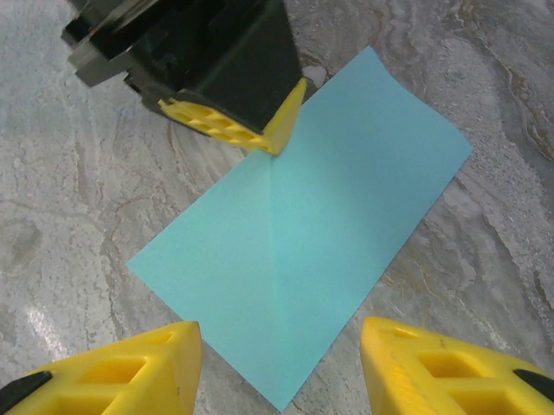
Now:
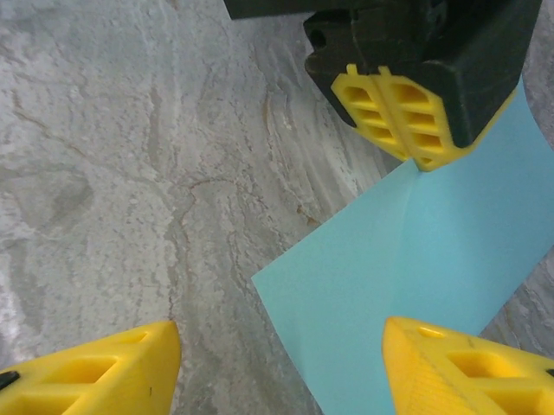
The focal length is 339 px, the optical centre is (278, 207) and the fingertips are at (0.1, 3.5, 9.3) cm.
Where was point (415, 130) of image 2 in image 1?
[234, 130]
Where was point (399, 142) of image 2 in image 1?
[238, 140]
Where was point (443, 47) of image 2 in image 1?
[189, 78]
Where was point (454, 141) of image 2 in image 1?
[254, 131]
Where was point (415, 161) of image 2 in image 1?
[261, 150]
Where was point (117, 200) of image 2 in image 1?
[60, 234]
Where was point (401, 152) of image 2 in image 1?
[248, 146]
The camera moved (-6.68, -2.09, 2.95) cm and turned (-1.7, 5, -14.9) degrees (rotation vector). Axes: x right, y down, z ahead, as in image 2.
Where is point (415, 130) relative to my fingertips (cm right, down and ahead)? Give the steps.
In image 1: (234, 130)
Lens distortion: small
With the camera's turn undone = (234, 130) rotated by (1.7, -5, 14.9) degrees = (227, 106)
Parallax in x = 227 − 415 = -188 px
Pixels from centre = 227 − 278 = -51 px
Depth = (focal length × move right − pixels from centre × move ahead) / parallax = (339 × (-6.68) − (-51) × 2.95) / (-188) = (-2264.52 − (-150.45)) / (-188) = -2114.07 / (-188) = 11.2 cm
Right of the camera = (x − centre x) × depth / focal length = (415 − 278) × 11.2 / 339 = 4.5 cm
Down from the camera = (y − centre y) × depth / focal length = (130 − 207) × 11.2 / 339 = -2.5 cm
From the fingertips = (right, down, depth) − fingertips = (4.5, -2.5, 11.2) − (0.1, 3.5, 9.3) = (4.4, -6.0, 1.9) cm
Is that point where the fingertips would close? no
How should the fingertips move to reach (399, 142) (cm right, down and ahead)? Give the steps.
In image 1: (238, 140)
Lens distortion: small
With the camera's turn undone = (238, 140) rotated by (1.7, -5, 14.9) degrees = (228, 117)
Parallax in x = 228 − 399 = -171 px
Pixels from centre = 228 − 278 = -50 px
Depth = (focal length × move right − pixels from centre × move ahead) / parallax = (339 × (-6.68) − (-50) × 2.95) / (-171) = (-2264.52 − (-147.5)) / (-171) = -2117.02 / (-171) = 12.4 cm
Right of the camera = (x − centre x) × depth / focal length = (399 − 278) × 12.4 / 339 = 4.4 cm
Down from the camera = (y − centre y) × depth / focal length = (142 − 207) × 12.4 / 339 = -2.4 cm
From the fingertips = (right, down, depth) − fingertips = (4.4, -2.4, 12.4) − (0.1, 3.5, 9.3) = (4.3, -5.9, 3.1) cm
Is that point where the fingertips would close? no
